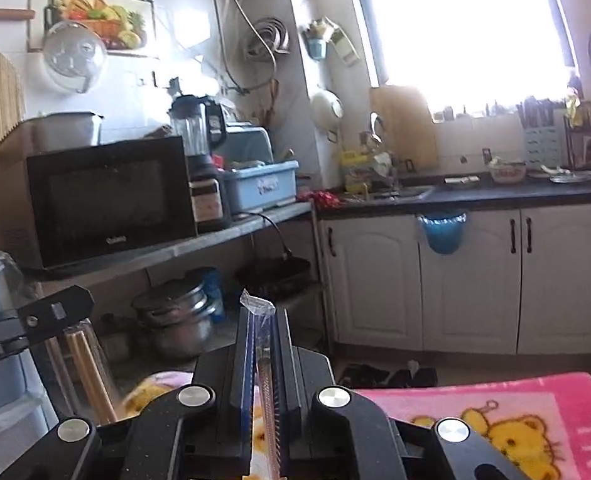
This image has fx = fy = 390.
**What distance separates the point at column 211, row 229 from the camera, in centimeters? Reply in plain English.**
From the viewpoint of this photo, the point at column 211, row 229 is 115.7 cm away.

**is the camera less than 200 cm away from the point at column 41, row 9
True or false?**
true

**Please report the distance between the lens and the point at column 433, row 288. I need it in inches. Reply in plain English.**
The estimated depth of the point at column 433, row 288 from the camera is 57.0 in.

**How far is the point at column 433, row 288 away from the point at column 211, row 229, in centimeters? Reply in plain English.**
Going straight from the point at column 433, row 288 to the point at column 211, row 229 covers 88.2 cm.

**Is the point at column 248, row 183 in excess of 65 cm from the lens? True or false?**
true

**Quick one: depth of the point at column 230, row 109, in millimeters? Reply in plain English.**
From the viewpoint of this photo, the point at column 230, row 109 is 1672 mm away.

